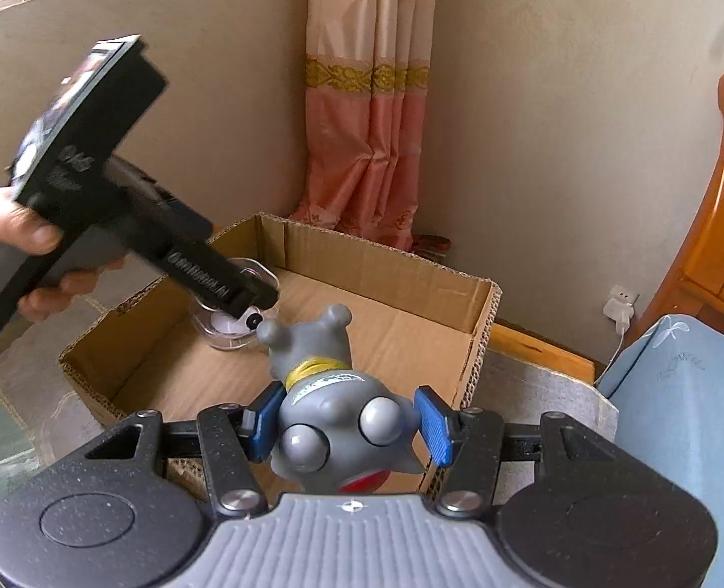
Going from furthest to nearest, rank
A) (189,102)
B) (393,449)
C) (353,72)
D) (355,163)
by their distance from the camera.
(355,163) > (353,72) > (189,102) > (393,449)

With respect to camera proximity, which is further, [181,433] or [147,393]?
[147,393]

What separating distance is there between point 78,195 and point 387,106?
0.60 metres

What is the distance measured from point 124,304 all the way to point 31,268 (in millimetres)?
109

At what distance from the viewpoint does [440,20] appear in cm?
72.6

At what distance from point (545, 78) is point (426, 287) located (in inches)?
28.39

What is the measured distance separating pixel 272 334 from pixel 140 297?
0.19 metres

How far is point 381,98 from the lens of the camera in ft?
1.99

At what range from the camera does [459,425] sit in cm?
9.5

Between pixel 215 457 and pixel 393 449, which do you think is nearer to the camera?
pixel 215 457

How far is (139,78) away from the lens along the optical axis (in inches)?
4.58

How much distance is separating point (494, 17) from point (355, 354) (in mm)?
852

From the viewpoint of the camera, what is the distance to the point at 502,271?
1025 millimetres

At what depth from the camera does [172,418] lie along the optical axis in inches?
9.48

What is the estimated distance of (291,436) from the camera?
0.10 meters

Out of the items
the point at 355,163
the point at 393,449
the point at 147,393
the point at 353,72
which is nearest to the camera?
the point at 393,449

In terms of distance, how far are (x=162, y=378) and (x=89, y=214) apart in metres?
0.17

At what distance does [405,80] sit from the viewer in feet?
2.10

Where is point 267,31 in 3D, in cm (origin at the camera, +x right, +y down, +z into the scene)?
(-16.4, -47.0, 53.2)

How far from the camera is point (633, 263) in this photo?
809mm

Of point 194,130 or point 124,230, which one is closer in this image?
point 124,230

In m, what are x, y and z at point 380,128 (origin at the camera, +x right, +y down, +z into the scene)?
(0.036, -0.308, 0.647)

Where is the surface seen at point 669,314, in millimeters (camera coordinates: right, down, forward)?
(703, 39, 637)
